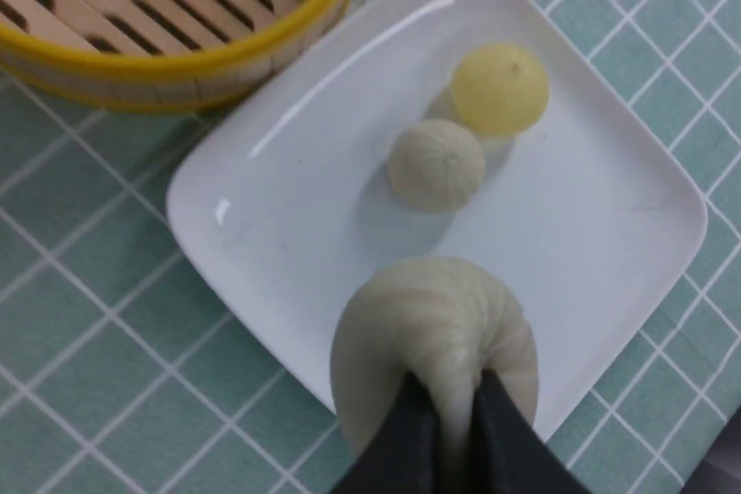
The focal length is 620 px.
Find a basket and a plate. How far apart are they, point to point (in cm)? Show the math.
Basket: at (187, 33), depth ≈ 28.3 cm
Plate: at (580, 225), depth ≈ 35.6 cm
Offset across the image ≈ 21.5 cm
Depth offset = 35.6 − 28.3 = 7.3 cm
Total distance = √(offset across the image² + depth offset²) = √(21.5² + 7.3²) = 22.7 cm
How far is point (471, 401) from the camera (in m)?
0.099
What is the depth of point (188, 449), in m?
0.285
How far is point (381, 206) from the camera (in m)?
0.322
